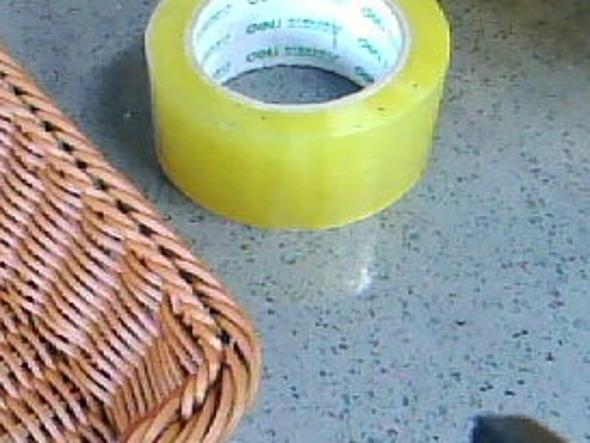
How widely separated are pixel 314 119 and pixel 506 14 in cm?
14.8

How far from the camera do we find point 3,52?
1.174 ft

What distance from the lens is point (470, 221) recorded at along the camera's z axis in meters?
0.398

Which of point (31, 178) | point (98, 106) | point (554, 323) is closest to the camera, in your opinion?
point (31, 178)

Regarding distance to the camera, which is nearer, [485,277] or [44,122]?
[44,122]

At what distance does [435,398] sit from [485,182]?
9.8cm

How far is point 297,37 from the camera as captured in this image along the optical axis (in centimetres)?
44.6

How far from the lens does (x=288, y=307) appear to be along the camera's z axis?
14.64 inches

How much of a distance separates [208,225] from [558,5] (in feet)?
0.622

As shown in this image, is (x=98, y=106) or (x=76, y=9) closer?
(x=98, y=106)

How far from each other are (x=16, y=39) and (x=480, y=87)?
0.658 feet

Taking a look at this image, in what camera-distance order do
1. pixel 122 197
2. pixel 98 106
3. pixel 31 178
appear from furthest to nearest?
pixel 98 106
pixel 31 178
pixel 122 197

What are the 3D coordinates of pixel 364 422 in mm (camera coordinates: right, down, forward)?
(22, 64, 343)

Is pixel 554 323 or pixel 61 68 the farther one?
pixel 61 68

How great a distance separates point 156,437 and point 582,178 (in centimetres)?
21.5

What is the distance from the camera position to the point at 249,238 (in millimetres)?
392

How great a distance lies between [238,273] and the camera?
381mm

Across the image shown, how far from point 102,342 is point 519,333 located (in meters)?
0.140

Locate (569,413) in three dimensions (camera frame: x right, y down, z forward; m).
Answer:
(0.086, 0.061, 0.347)

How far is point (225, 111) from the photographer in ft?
1.210

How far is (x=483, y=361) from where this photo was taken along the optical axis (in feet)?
1.177

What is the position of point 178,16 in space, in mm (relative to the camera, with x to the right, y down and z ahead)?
(-44, -78, 401)

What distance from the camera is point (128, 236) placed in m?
0.308
